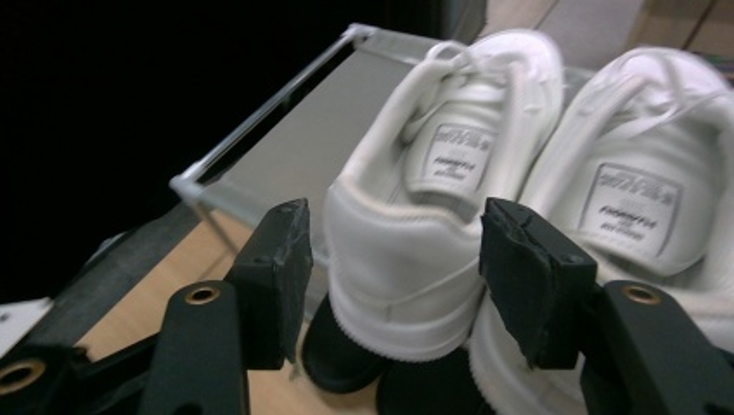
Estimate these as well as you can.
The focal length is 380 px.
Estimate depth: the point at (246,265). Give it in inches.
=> 2.8 inches.
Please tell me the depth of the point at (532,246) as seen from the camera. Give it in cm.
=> 7.7 centimeters.
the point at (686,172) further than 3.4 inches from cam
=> Yep.
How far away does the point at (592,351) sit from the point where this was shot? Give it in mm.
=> 68 millimeters.
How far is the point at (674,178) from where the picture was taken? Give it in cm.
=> 17.2 centimeters.
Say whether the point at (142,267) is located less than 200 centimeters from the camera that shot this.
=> Yep.
